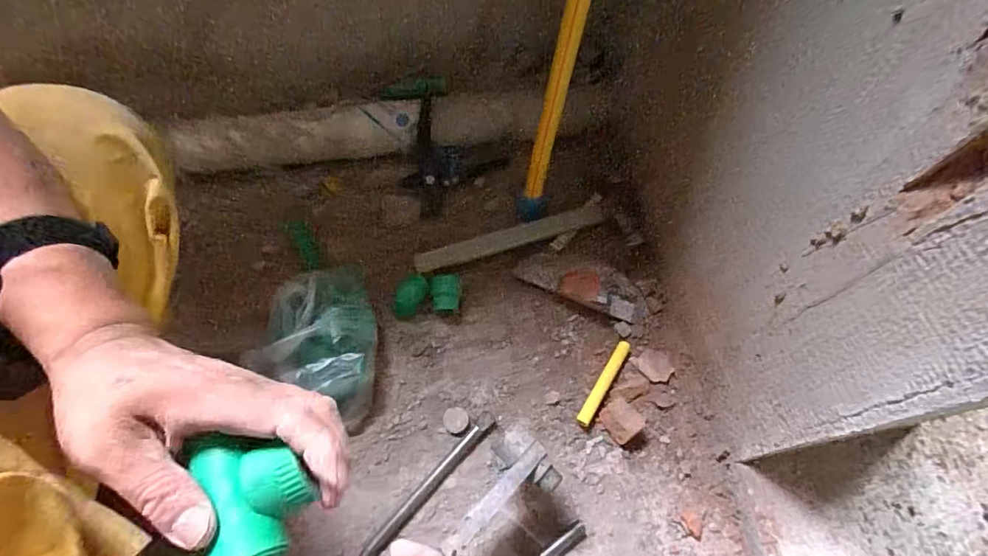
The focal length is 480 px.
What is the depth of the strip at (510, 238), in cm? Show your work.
Edge pixels: (415, 266), (604, 211)
Physical span ≈ 28.0 cm
Apparent span = √((604 − 415)² + (266 − 211)²) = 197 px
Depth = focal length × physical span / apparent span = 480 × 28.0 / 197 = 68.2 cm
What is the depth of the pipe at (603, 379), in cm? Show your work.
Edge pixels: (626, 341), (580, 426)
Physical span ≈ 12.4 cm
Apparent span = √((626 − 580)² + (426 − 341)²) = 97 px
Depth = focal length × physical span / apparent span = 480 × 12.4 / 97 = 61.4 cm
